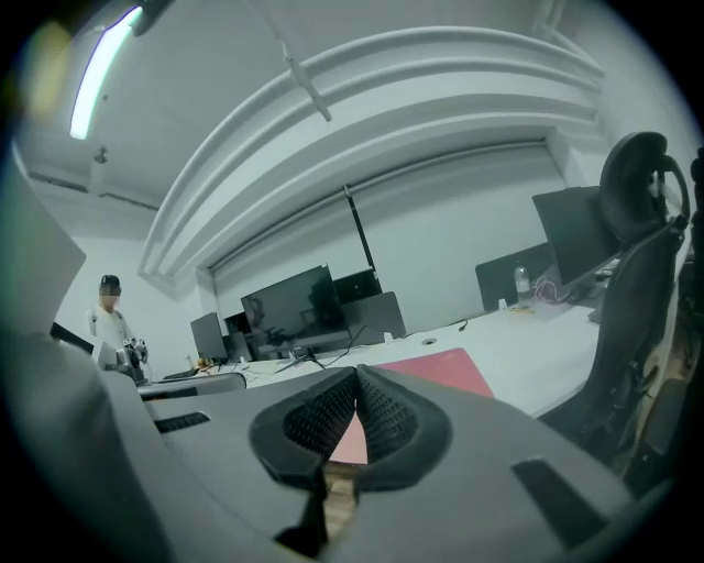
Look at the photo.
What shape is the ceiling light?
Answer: It is a long, thin strip that looks slightly curved through the lens.
How far away does the point at (217,264) sit from the point where this was shot? [centimetres] Spell it out.
Answer: One hundred seventy-four centimetres
I'm trying to figure out if the point at (347,138) or the mat seen at (440,370) is closer to the camera. Which?
Answer: The mat seen at (440,370)
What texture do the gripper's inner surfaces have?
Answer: They have a bumpy, grid-like texture.
Work out how far the mat seen at (440,370) is from the point at (462,190). [centimetres] Spell it out.
Answer: One hundred fifteen centimetres
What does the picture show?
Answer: A fisheye view past a black gripper shows an office with a white desk, monitors, a black chair and a person in a cap standing at the left.
